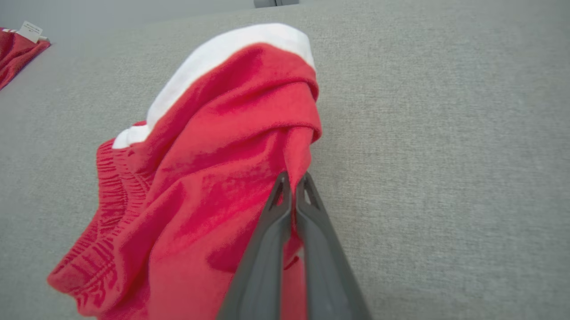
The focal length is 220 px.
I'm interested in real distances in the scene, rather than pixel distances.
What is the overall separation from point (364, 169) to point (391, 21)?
0.164 m

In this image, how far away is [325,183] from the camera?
151mm

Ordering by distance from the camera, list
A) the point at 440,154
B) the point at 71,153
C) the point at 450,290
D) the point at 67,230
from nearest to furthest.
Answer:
the point at 450,290 < the point at 440,154 < the point at 67,230 < the point at 71,153

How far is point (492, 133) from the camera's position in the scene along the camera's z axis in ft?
0.478

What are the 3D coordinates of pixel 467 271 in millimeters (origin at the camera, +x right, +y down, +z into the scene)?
(101, 62, 118)

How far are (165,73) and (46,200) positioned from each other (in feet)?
0.544

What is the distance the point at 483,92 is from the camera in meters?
0.159

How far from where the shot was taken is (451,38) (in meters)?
0.187

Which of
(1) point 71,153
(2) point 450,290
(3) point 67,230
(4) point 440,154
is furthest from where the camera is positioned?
(1) point 71,153

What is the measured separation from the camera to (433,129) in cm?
15.4

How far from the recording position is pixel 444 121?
0.155m

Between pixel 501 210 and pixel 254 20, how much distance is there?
0.929 feet

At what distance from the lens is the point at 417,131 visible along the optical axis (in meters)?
0.155

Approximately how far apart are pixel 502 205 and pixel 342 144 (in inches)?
4.03

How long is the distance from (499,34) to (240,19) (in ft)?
0.852

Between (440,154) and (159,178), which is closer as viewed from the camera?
(159,178)

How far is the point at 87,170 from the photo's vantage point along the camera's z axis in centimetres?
19.7

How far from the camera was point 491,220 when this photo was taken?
0.125 metres

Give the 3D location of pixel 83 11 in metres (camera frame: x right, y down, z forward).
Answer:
(-0.600, -0.445, 0.614)

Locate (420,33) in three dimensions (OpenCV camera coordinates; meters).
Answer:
(0.124, -0.116, 0.196)

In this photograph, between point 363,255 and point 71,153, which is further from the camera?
point 71,153

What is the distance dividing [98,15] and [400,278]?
3.099 ft
